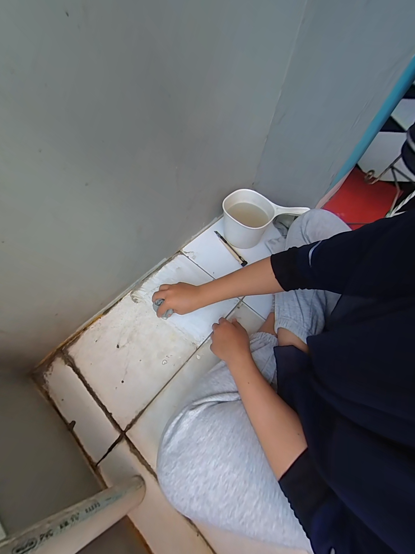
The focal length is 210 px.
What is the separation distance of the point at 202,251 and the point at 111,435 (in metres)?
0.500

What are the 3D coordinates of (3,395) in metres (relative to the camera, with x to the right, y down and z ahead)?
(-0.357, 0.208, 0.362)

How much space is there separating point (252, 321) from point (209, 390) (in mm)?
239

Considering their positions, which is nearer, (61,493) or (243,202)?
(61,493)

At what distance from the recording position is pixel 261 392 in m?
0.327

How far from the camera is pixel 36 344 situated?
42.4 cm

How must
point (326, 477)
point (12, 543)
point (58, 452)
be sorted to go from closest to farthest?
point (12, 543)
point (326, 477)
point (58, 452)

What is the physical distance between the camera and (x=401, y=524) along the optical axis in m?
0.153

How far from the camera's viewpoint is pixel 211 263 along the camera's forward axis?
63.5 centimetres

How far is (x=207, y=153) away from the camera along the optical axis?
26.11 inches

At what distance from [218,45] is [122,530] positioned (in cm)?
83.8

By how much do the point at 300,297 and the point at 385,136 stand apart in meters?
1.251

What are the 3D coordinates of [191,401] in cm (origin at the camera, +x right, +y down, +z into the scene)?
(-2.8, 21.5, 35.6)

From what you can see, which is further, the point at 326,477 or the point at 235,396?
the point at 235,396

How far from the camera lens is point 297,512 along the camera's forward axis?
0.261 m

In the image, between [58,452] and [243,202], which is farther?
[243,202]

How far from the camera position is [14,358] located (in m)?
0.402

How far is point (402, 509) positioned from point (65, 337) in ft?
1.926

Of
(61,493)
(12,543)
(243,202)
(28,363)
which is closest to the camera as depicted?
(12,543)

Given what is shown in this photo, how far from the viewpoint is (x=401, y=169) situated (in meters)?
0.752

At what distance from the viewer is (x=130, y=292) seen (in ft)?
1.893

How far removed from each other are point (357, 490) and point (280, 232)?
63.2 centimetres

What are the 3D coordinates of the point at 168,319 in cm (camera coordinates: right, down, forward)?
(-10.3, 11.2, 54.3)
